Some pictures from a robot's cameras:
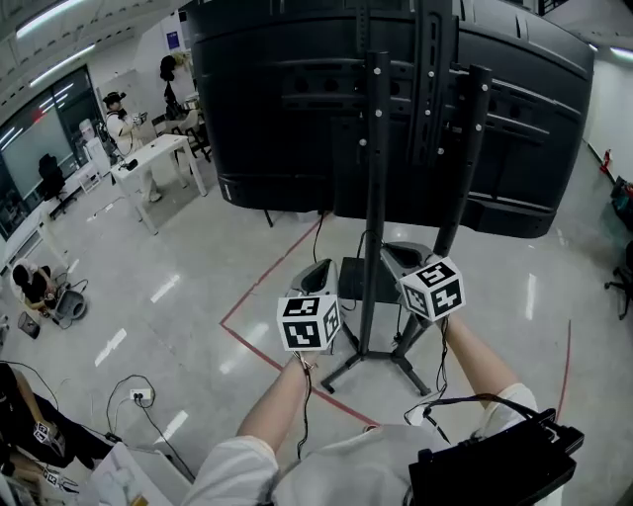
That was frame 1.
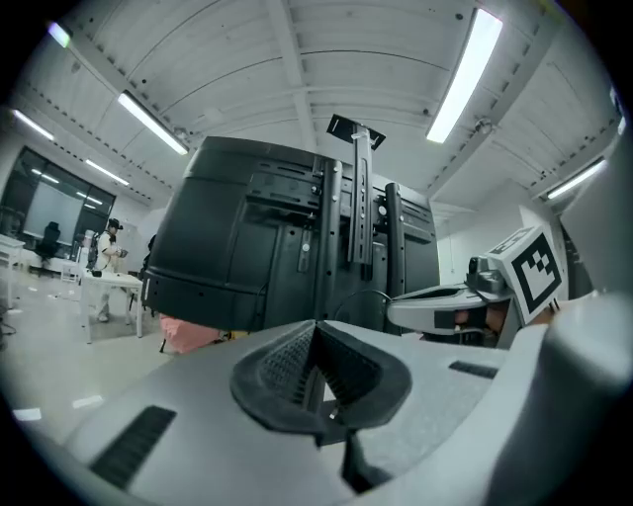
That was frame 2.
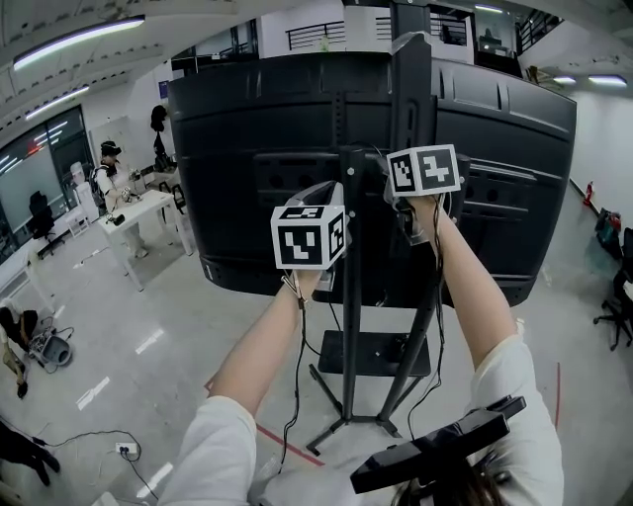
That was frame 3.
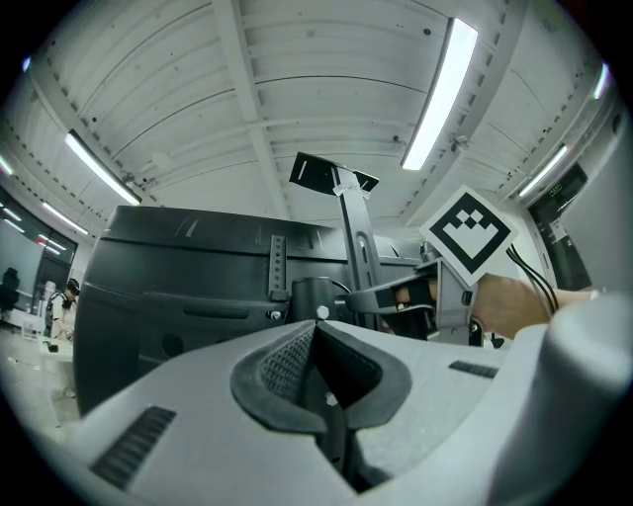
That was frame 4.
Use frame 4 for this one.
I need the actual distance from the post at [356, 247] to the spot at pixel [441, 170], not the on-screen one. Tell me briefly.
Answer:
About 2051 mm.
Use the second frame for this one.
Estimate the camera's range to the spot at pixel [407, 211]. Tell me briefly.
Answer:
497 mm from the camera.
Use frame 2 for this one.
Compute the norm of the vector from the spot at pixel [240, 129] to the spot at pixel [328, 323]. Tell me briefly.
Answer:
Somewhere around 2374 mm.
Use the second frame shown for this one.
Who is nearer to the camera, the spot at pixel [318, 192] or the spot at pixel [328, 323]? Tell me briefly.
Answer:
That would be the spot at pixel [328, 323].
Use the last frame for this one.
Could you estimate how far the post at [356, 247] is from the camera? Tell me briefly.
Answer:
Its depth is about 265 mm.
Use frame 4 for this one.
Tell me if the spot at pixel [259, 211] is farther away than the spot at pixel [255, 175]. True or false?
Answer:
true
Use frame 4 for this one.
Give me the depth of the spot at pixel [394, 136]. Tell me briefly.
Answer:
1120 mm.
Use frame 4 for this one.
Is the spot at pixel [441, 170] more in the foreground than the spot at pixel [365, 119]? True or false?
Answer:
false
